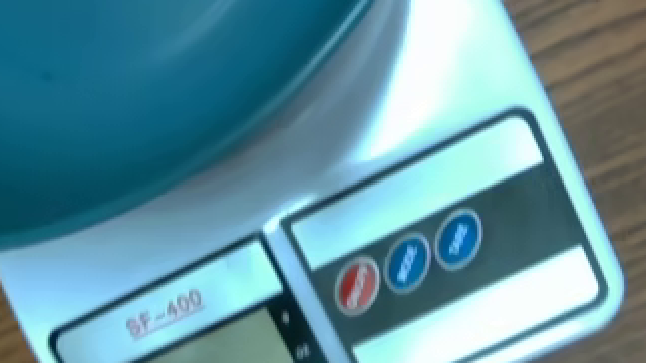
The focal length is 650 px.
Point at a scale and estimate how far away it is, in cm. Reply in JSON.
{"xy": [380, 259], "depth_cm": 17.0}
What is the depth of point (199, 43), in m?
0.160
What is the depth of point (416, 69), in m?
0.162
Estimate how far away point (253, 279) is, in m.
0.173
